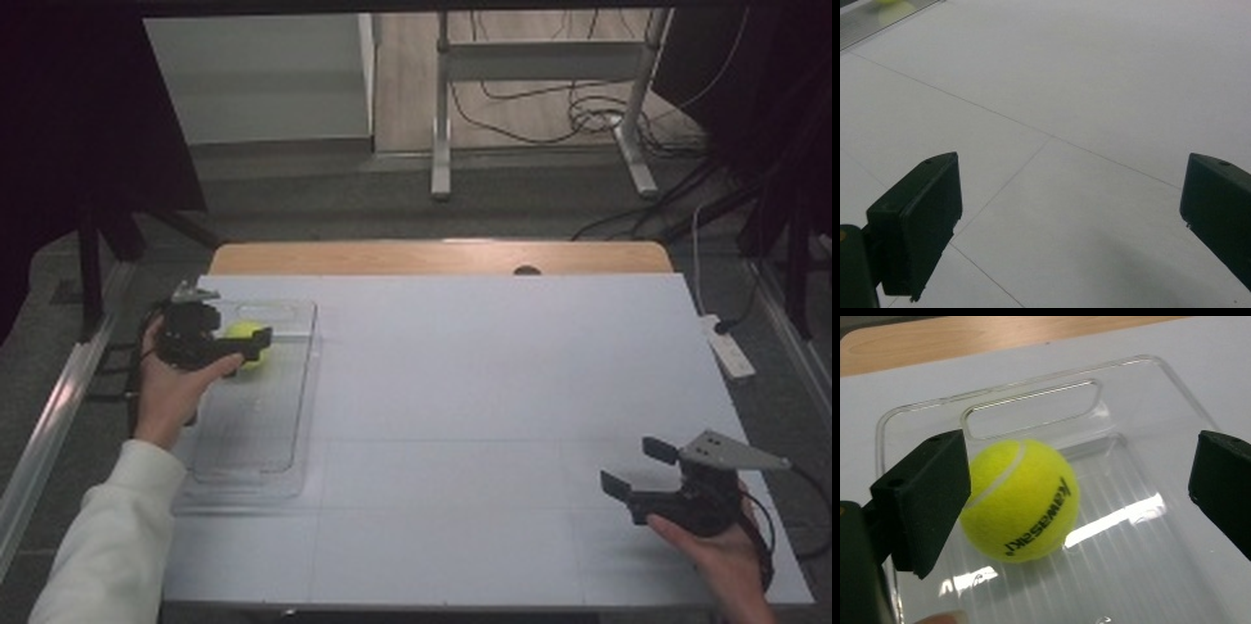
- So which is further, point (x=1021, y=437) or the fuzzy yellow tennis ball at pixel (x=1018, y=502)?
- Point (x=1021, y=437) is more distant.
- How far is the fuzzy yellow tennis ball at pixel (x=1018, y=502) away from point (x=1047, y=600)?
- About 0.064 m apart.
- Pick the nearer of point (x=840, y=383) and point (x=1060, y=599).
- Point (x=1060, y=599) is nearer the lens.
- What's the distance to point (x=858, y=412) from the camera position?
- Maybe 0.236 m.
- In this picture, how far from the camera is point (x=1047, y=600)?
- It's roughly 0.153 m from the lens.
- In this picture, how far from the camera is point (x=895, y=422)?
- It's roughly 0.140 m from the lens.
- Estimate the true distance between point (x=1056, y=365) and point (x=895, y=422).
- My estimate is 0.171 m.
